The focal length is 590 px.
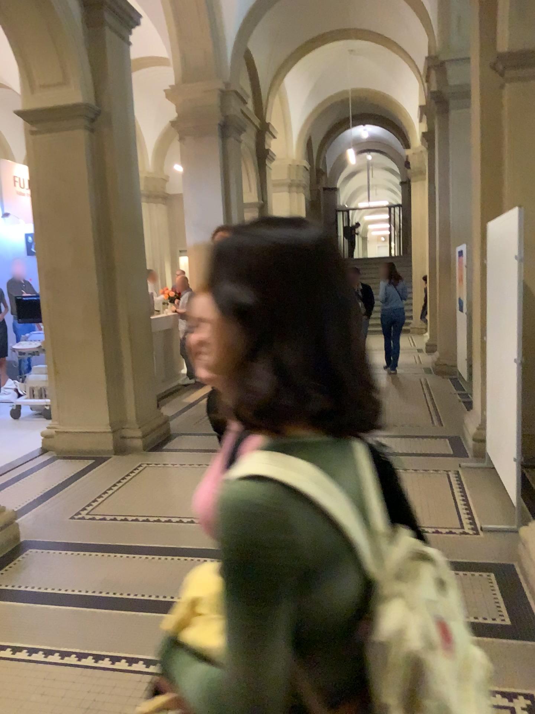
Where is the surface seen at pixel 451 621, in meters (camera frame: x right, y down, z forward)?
(0.24, 0.35, 0.78)

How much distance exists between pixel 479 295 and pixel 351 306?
14.0 ft

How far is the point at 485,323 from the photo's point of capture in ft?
15.2

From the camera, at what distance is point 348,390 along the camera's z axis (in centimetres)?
77

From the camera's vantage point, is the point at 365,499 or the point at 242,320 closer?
the point at 365,499

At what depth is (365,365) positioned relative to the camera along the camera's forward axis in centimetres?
79

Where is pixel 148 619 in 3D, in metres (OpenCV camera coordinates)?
(-0.57, 1.24, 2.78)

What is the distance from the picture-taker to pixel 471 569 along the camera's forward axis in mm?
3217

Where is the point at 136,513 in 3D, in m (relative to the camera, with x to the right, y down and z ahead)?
(-0.91, 1.09, 4.10)

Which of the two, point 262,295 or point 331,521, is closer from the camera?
point 331,521

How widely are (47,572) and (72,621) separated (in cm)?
62

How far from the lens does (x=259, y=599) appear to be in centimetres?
71

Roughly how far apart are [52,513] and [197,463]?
49.0 inches

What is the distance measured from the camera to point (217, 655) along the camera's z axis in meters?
0.83

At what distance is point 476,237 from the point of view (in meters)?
4.70

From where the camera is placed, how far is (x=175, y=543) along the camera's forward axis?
3.62m

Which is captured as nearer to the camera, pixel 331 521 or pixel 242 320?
pixel 331 521

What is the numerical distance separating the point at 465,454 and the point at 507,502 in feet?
3.27

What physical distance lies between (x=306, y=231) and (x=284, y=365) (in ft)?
0.61

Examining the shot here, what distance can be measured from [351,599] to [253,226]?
1.65 feet

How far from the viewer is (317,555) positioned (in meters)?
0.70
